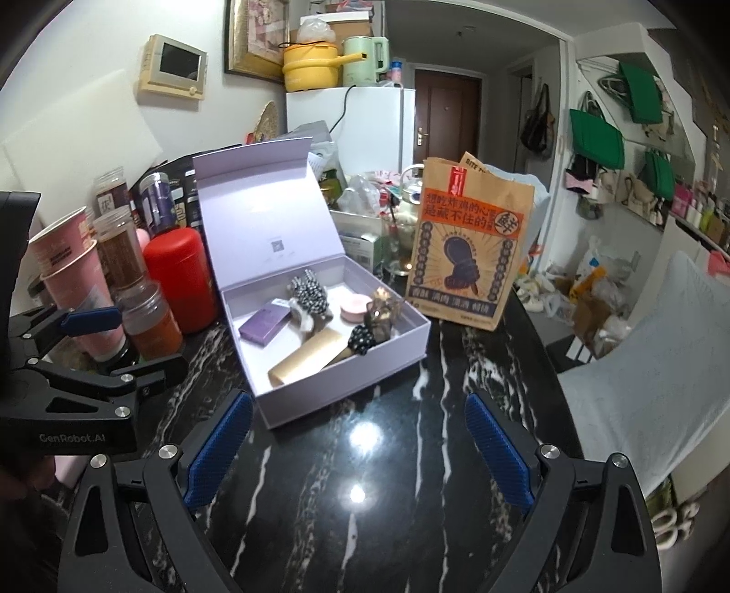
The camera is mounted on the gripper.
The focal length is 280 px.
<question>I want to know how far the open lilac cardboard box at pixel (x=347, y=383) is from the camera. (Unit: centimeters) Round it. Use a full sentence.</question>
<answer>From the lens, the open lilac cardboard box at pixel (x=347, y=383) is about 31 cm away.</answer>
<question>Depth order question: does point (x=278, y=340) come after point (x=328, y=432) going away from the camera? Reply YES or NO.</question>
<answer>YES</answer>
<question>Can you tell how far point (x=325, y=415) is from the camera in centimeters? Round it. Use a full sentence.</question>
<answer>The depth at point (x=325, y=415) is 30 cm.</answer>
